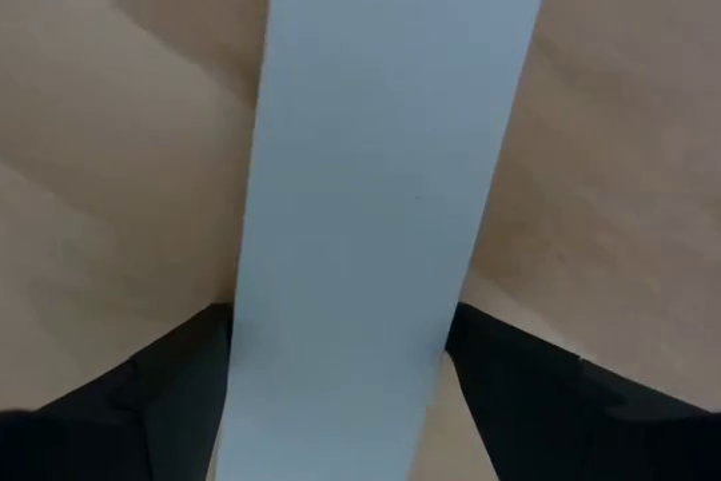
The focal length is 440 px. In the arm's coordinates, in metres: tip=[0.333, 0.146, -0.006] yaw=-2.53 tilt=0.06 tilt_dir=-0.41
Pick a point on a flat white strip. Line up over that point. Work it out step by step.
Flat white strip: at (378, 201)
Where the gripper would land: (342, 316)
Error right in the picture ≈ 0.006 m
Error up in the picture ≈ 0.031 m
Picture right, in the arm's axes = (cos(yaw), sin(yaw)) = (cos(-2.53), sin(-2.53)) = (-0.819, -0.574)
Picture up, in the arm's axes = (-sin(yaw), cos(yaw)) = (0.574, -0.819)
Move = error right × picture right + error up × picture up = 0.006 × (-0.819, -0.574) + 0.031 × (0.574, -0.819) = (0.013, -0.029) m
Goal = tip + move = (0.333, 0.146) + (0.013, -0.029) = (0.346, 0.117) m
Distance to move = √(0.013² + (-0.029)²) = 0.032 m
Lined up already (within 0.02 m)? 0.032 ≥ 0.02, so no
